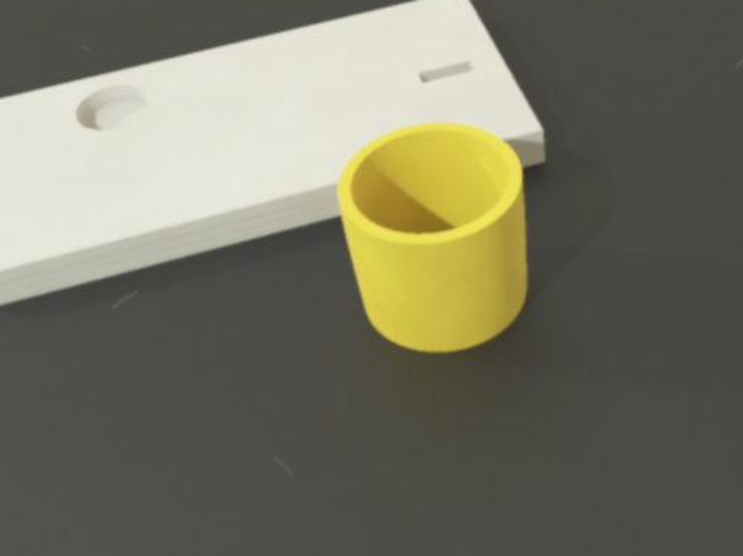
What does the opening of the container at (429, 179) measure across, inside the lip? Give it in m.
about 0.038m

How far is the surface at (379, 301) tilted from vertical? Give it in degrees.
about 2°

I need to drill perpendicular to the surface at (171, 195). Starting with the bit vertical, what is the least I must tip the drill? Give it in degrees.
about 0°

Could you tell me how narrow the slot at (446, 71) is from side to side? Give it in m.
about 0.006m

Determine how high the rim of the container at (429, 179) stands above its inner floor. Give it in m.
about 0.036m

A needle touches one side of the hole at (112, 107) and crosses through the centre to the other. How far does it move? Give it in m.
about 0.022m

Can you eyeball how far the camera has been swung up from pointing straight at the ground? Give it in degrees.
about 46°

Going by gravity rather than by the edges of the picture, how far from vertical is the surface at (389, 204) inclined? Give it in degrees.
about 2°

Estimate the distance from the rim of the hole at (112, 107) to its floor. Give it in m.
about 0.007m

